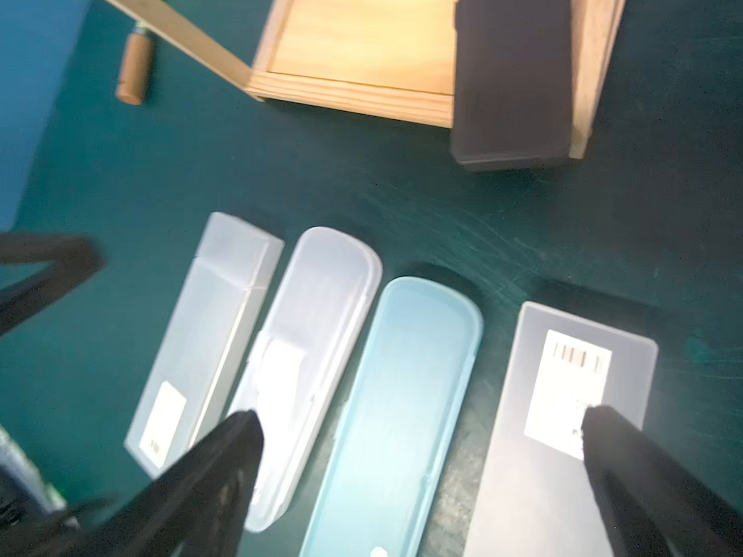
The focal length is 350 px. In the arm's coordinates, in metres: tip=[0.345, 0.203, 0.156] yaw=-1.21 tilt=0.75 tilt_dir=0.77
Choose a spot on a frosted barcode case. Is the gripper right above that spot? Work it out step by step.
Frosted barcode case: pixel (306, 337)
Spot straight below the gripper: (493, 369)
Gap right in the picture ≈ -0.143 m
Gap up in the picture ≈ 0.015 m
Picture right, in the arm's axes = (cos(yaw), sin(yaw)) = (cos(-1.21), sin(-1.21)) = (0.353, -0.936)
Picture up, in the arm's axes = (-sin(yaw), cos(yaw)) = (0.936, 0.353)
Move = gap right · picture right + gap up · picture up = -0.143 · (0.353, -0.936) + 0.015 · (0.936, 0.353) = (-0.036, 0.139) m
Target = tip + move = (0.345, 0.203) + (-0.036, 0.139) = (0.309, 0.342) m
Distance to move = √((-0.036)² + 0.139²) = 0.144 m
Lined up (within 0.02 m)? 0.144 ≥ 0.02, so no
